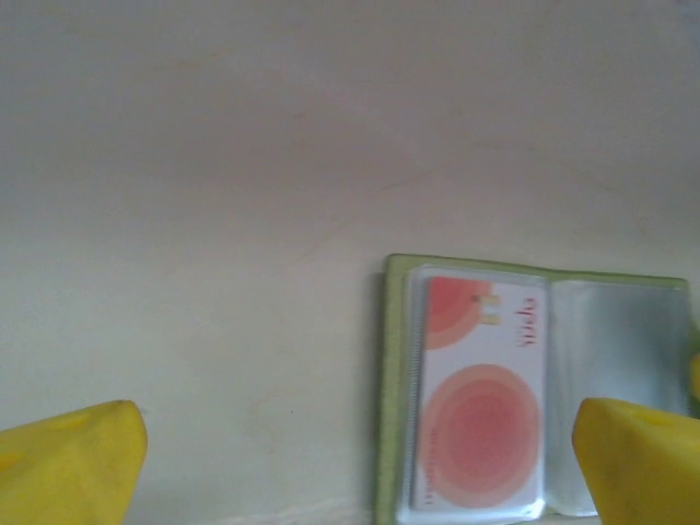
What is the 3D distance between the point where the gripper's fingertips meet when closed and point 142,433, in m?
0.048

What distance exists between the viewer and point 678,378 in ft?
0.659

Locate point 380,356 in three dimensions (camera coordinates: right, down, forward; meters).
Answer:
(0.012, 0.038, 0.174)

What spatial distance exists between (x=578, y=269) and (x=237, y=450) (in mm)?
166

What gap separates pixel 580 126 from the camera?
0.673 ft

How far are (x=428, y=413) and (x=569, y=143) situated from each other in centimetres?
14.2

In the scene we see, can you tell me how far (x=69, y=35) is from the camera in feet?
0.528

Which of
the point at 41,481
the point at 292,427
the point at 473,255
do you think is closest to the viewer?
the point at 41,481

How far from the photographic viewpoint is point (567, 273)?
0.639ft

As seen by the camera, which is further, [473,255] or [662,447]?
[473,255]

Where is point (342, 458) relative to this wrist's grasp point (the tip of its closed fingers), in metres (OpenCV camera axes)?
(-0.005, 0.042, 0.074)

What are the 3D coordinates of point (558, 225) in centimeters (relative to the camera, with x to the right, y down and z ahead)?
(9.6, -1.7, 19.7)

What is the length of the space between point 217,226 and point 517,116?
5.66 inches

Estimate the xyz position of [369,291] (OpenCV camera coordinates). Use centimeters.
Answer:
(0.8, 1.2, 17.6)

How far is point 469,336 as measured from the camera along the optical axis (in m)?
0.169

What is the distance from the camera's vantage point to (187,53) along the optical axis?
16.9 cm

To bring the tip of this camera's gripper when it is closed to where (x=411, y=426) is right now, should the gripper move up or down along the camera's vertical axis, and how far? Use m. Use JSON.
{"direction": "down", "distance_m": 0.027}

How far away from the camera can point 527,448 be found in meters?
0.171

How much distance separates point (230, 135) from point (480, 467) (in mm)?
163

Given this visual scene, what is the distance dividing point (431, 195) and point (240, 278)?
3.43 inches

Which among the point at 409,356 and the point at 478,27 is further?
the point at 478,27

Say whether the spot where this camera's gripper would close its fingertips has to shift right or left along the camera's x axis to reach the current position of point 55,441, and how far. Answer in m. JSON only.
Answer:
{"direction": "left", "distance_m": 0.052}

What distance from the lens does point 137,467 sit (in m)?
0.093

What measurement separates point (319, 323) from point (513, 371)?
0.080 m

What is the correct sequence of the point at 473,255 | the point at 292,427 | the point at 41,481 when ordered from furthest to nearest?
the point at 473,255
the point at 292,427
the point at 41,481

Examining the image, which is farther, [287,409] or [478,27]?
[478,27]

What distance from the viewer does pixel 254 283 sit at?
0.166 metres
